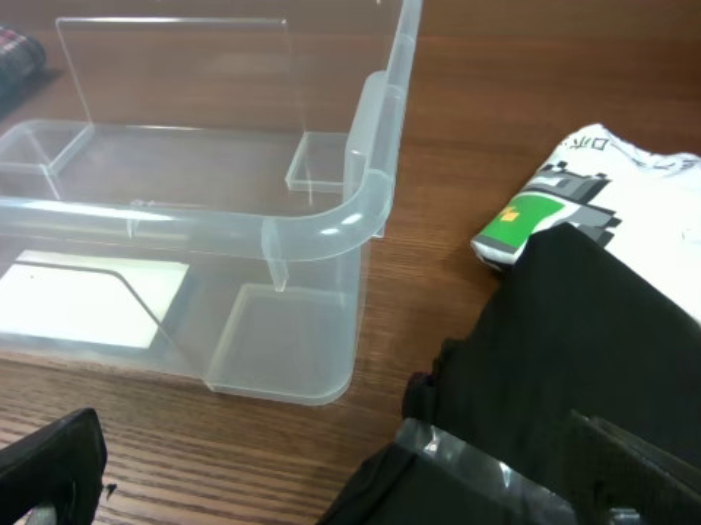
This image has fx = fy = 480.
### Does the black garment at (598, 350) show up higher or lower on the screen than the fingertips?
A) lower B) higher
B

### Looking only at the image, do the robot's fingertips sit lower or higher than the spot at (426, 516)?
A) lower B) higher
B

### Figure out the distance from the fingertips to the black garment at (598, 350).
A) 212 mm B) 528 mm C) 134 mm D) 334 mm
C

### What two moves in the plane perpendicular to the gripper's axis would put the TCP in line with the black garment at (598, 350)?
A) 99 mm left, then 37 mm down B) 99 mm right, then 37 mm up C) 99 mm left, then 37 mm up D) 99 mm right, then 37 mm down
D

